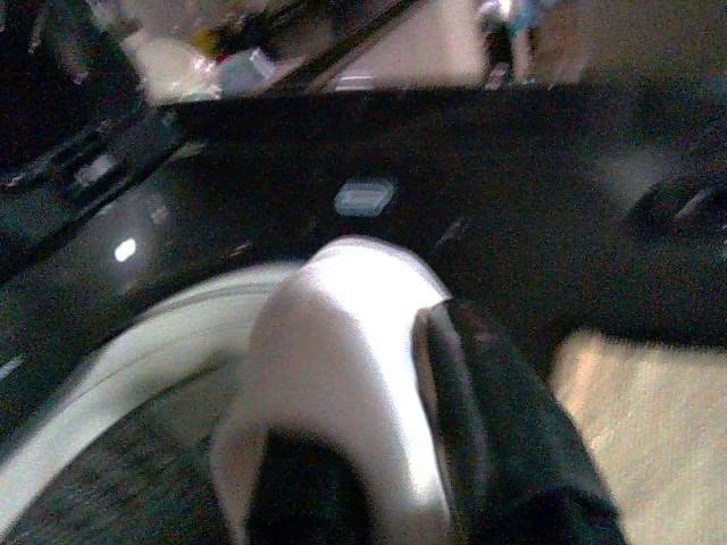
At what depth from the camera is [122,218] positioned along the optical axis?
0.38 meters

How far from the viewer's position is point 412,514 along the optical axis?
6.0 centimetres

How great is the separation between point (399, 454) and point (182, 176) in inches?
15.25

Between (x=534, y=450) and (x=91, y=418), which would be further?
(x=91, y=418)

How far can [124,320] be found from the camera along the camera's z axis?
40.3 centimetres

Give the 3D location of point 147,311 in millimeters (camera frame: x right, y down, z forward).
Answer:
(-187, 34, 392)

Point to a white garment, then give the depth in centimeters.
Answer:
[336, 341], 7.1 centimeters

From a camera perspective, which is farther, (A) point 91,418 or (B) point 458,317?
(A) point 91,418

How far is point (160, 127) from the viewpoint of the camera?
0.39 meters

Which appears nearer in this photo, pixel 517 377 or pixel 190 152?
pixel 517 377

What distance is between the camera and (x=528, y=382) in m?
0.07

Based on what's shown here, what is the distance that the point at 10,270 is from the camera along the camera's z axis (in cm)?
35.3

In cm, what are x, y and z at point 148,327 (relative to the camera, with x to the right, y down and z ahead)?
(-18.6, 4.8, 39.2)

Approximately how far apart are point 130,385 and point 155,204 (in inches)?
6.34

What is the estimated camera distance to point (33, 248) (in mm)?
356

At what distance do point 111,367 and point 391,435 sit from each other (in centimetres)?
40.8

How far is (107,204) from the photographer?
0.37 meters

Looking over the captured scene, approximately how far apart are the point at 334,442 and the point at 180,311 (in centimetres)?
35.8
